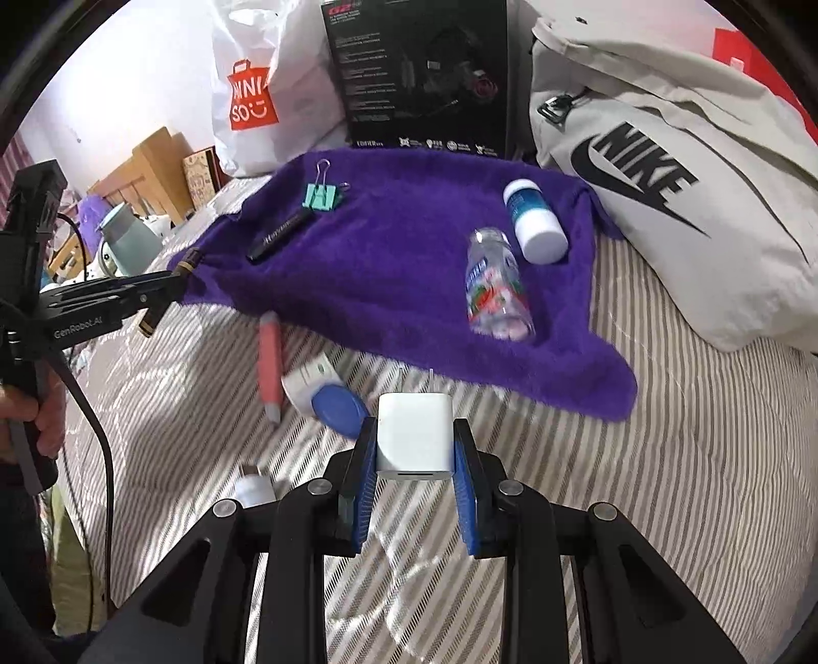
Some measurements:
Prompt: To stop the white charger block seen at (415, 425) from being pushed sideways into the small white bottle seen at (543, 243), which side of the white charger block seen at (415, 425) should a stopper go on, right or left, as the camera sees it?
[A] left
[B] right
Response: B

Prompt: Quick one: tapping the small white bottle seen at (543, 243) to move it farther from the white charger block seen at (415, 425). right or left side, as seen in the image?
[A] left
[B] right
Response: A

